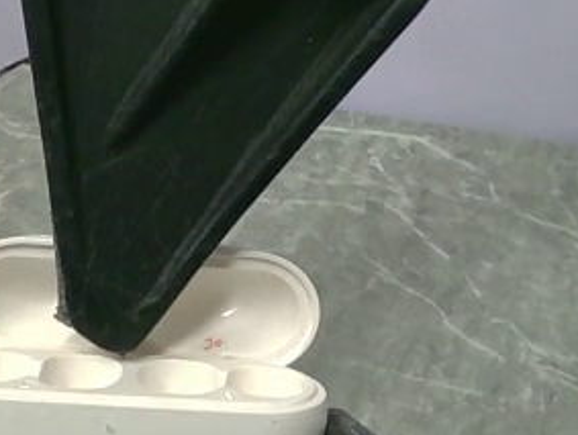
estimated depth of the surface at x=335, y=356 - 484 millimeters.
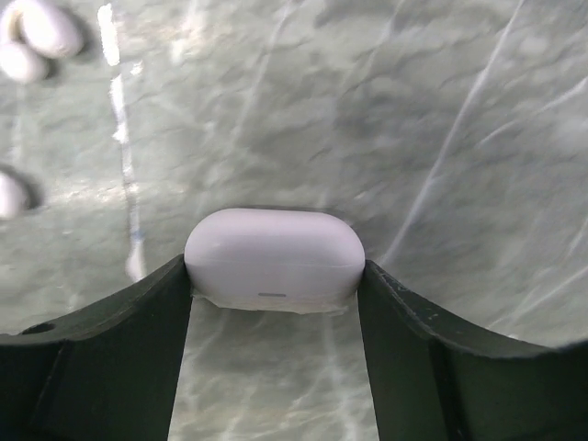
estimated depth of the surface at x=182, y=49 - 126 millimeters.
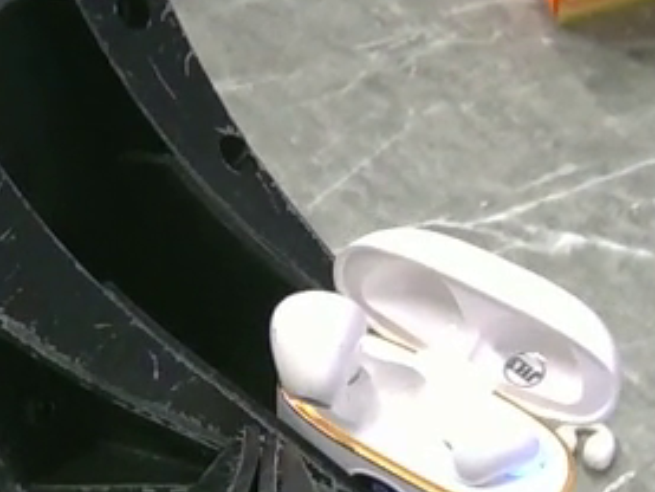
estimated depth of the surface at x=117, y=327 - 154 millimeters.
